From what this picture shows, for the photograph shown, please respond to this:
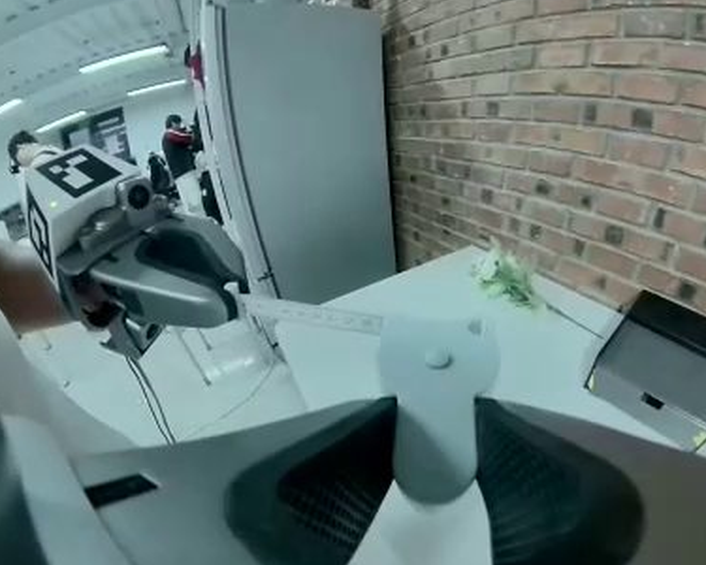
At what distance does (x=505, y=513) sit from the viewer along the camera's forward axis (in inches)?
2.68

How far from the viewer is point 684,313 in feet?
0.936

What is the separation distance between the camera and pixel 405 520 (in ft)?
0.909

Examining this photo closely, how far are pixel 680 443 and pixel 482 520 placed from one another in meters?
0.298

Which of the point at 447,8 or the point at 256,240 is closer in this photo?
the point at 447,8

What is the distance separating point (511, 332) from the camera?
1.578 ft

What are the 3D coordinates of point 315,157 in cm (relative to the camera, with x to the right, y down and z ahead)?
(-13.3, -39.2, 88.1)

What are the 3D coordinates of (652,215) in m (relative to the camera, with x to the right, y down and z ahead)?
(0.526, -0.118, 0.317)

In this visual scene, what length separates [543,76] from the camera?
1.371ft

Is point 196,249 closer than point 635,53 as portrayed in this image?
Yes

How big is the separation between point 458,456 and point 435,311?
1.678 feet

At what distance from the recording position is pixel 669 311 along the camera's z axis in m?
0.303

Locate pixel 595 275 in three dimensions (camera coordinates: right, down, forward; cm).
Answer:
(52.1, -0.8, 47.0)

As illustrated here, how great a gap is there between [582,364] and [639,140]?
0.425 meters

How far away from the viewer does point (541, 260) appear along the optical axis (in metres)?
0.600

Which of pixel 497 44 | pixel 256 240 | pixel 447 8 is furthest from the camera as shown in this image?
pixel 256 240

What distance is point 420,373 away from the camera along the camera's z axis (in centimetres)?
11.4

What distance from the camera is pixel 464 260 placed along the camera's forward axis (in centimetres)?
74.2

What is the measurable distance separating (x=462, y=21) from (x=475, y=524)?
1.023 metres

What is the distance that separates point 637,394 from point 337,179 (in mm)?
965

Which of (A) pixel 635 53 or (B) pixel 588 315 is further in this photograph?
(B) pixel 588 315

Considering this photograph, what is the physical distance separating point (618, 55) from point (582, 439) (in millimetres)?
625

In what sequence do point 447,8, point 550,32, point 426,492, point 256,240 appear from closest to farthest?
1. point 426,492
2. point 550,32
3. point 447,8
4. point 256,240
